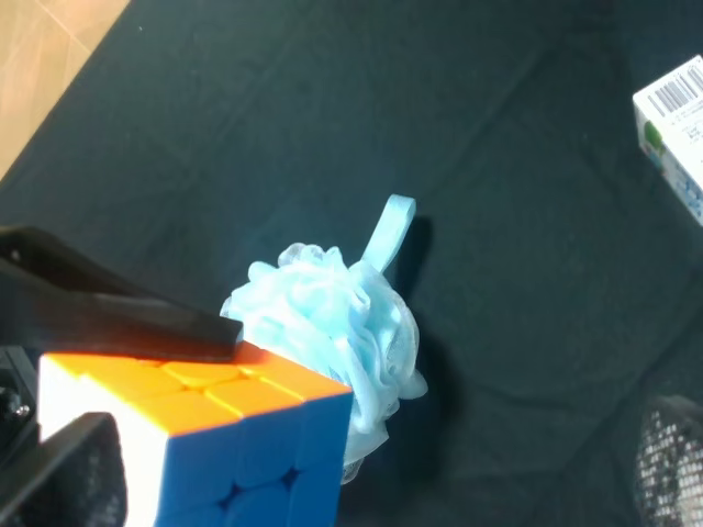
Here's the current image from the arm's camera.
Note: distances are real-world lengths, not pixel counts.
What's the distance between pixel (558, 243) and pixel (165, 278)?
Around 331mm
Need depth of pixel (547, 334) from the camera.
Around 434mm
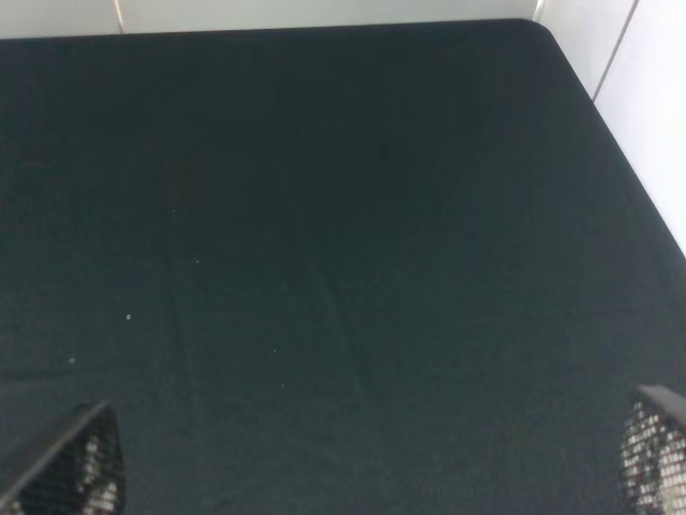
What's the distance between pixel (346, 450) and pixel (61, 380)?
Around 173mm
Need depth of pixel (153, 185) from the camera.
Around 494mm
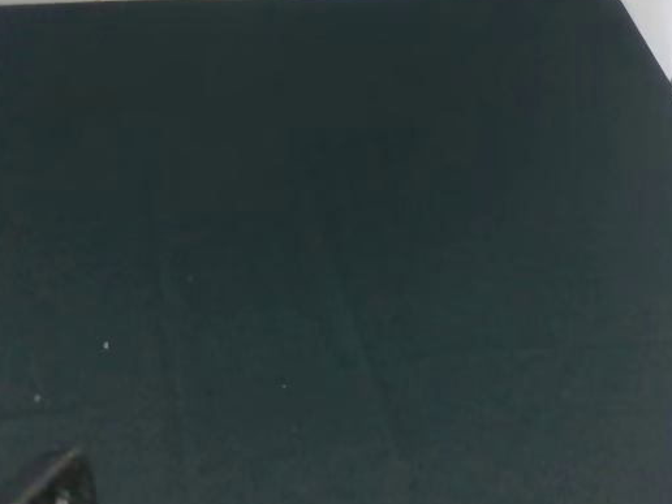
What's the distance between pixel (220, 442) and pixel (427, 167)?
Around 231mm
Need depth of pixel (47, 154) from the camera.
Around 516mm
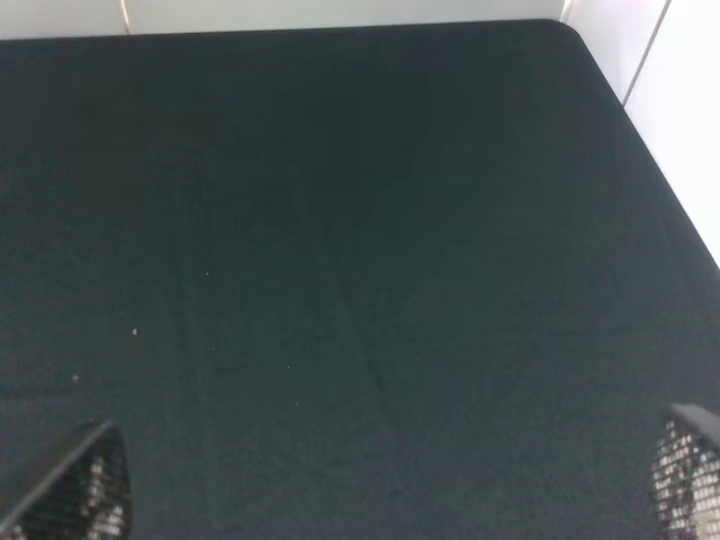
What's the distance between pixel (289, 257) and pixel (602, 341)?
Around 211mm
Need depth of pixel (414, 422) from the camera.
Around 393mm
